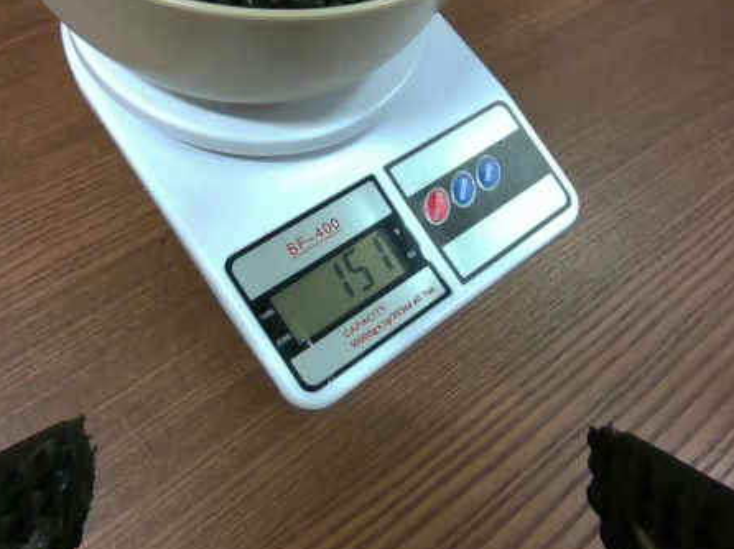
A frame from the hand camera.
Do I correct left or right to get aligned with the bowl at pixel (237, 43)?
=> left
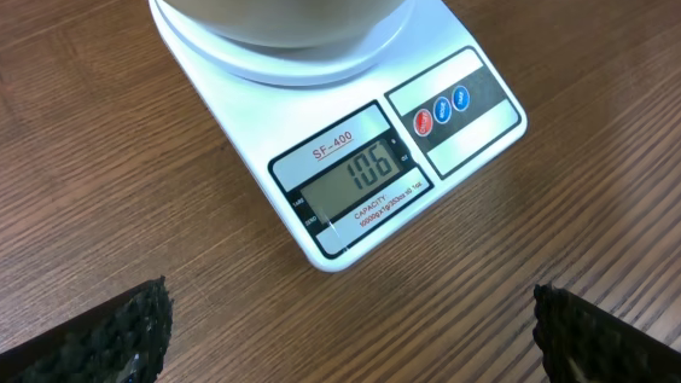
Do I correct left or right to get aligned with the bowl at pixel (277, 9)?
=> left
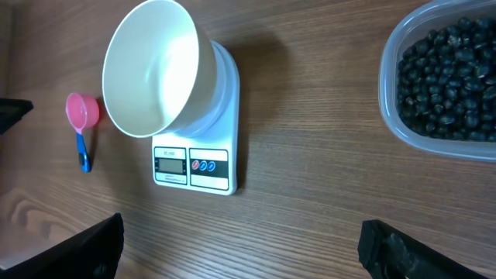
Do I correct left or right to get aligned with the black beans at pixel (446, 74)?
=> right
